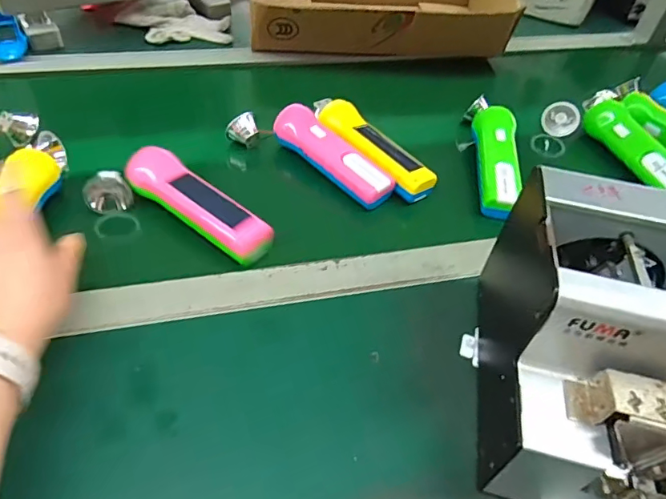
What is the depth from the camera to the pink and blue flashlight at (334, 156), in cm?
54.8
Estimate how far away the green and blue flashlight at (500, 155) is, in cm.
56.0
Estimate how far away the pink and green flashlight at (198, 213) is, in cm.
47.1
